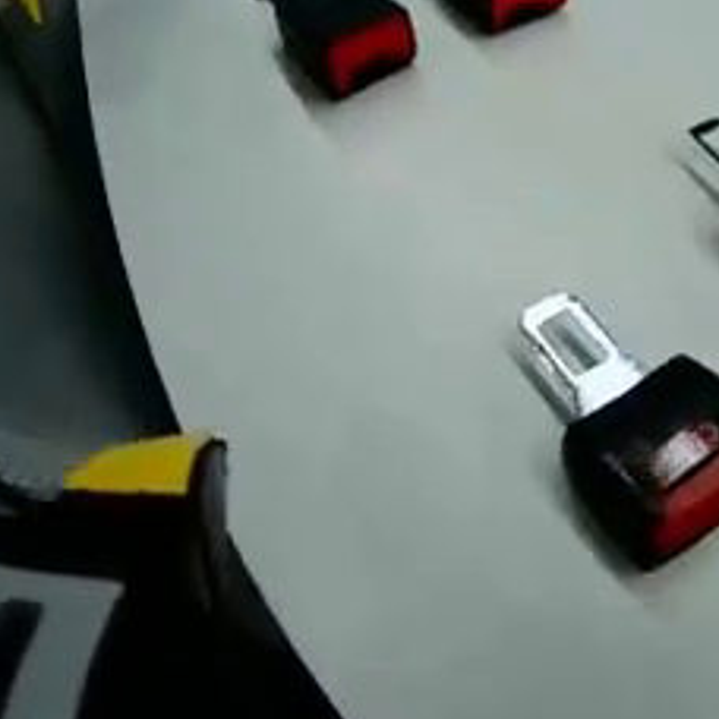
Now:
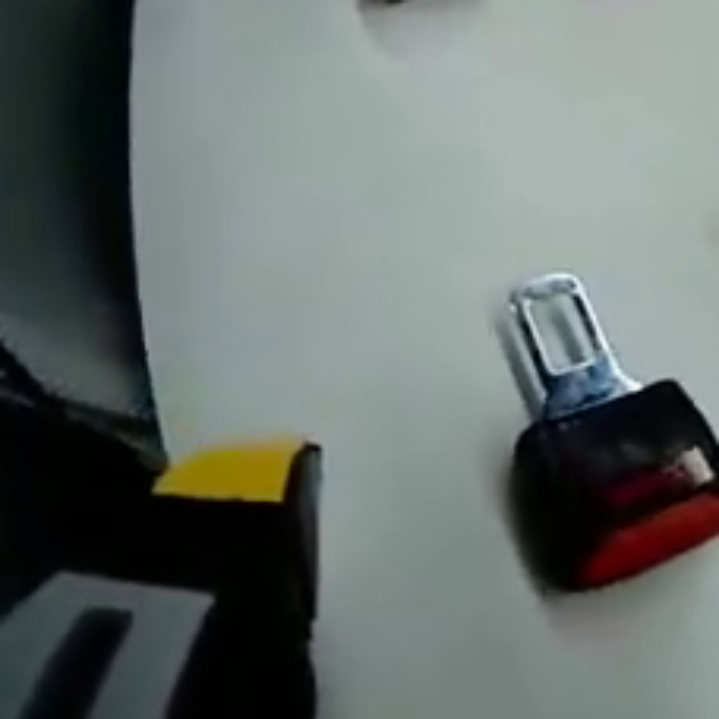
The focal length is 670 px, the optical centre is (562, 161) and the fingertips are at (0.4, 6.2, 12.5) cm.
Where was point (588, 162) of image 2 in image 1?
[551, 195]
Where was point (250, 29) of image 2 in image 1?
[211, 151]
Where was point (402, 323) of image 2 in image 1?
[423, 368]
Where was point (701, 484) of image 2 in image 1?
out of view
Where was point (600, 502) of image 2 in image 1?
[653, 481]
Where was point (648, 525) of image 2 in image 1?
[702, 489]
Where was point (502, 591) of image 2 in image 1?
[580, 581]
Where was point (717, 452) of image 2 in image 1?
out of view
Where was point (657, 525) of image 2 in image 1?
[710, 487]
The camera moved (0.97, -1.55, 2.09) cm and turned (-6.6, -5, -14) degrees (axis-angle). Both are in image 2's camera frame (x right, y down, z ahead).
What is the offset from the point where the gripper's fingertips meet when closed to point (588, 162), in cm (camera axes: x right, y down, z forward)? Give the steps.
Match in image 1: (551, 195)
Lens distortion: small
Without the rotation = (551, 195) rotated by (6.6, 5, 14) degrees = (611, 122)
Disparity in y = 122 - 162 = -40 px
Pixels from centre = 122 - 161 = -39 px
Depth = (focal length × move down - pixels from centre × move ahead) / disparity = (670 × (-1.55) - (-39) × 2.09) / (-40) = (-1038.5 - (-81.51)) / (-40) = -956.99 / (-40) = 23.9 cm
Right of the camera = (x - centre x) × depth / focal length = (588 - 562) × 23.9 / 670 = 0.9 cm
Down from the camera = (y - centre y) × depth / focal length = (162 - 161) × 23.9 / 670 = 0.0 cm
From the fingertips = (right, down, depth) - fingertips = (0.9, 0.0, 23.9) - (0.4, 6.2, 12.5) = (0.5, -6.2, 11.4) cm
Would the fingertips close on that exact spot? no
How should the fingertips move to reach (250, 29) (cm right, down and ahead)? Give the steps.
Match in image 1: (211, 151)
Lens distortion: too large to triangulate
Depth by eye ≈ 26.4 cm
Right of the camera ≈ -13.5 cm
Down from the camera ≈ -5.7 cm
From the fingertips = (right, down, depth) - fingertips = (-13.5, -5.7, 26.4) - (0.4, 6.2, 12.5) = (-13.9, -11.9, 13.9) cm
Would the fingertips close on that exact spot? no
